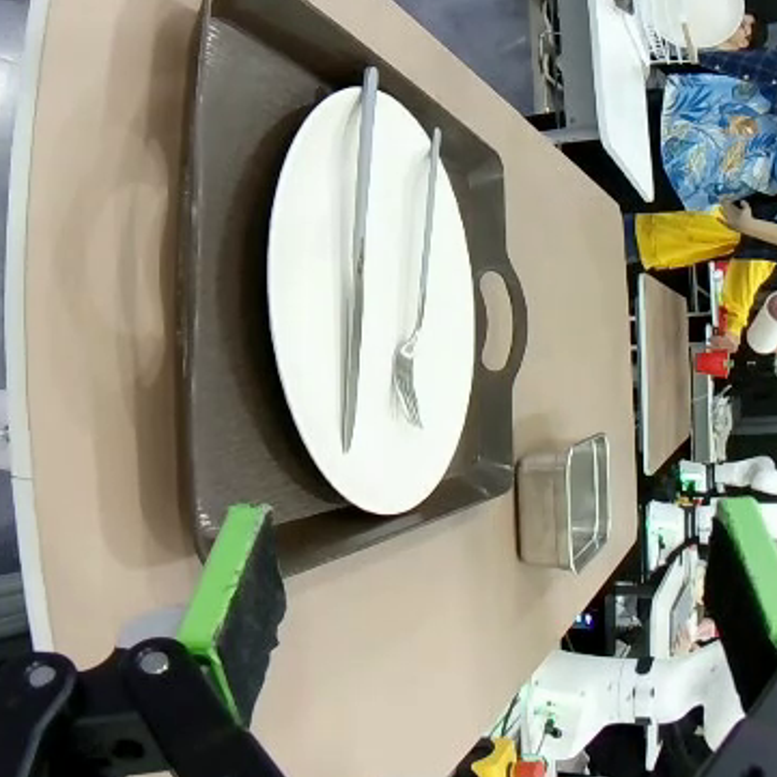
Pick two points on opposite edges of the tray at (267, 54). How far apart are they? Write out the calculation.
True span: about 28.7 cm
Opposite edges: (352, 37), (352, 552)
Span in pixels = 552 - 37 = 515 px
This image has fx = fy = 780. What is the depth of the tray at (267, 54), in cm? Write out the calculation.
Distance = focal length * true span / span in pixels = 780 * 28.7 / 515 = 43.5 cm
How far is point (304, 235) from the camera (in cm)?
39.7
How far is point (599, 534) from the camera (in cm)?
84.0
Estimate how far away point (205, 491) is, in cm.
33.3
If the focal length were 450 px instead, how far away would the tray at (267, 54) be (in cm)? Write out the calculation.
Distance = focal length * true span / span in pixels = 450 * 28.7 / 515 = 25.1 cm
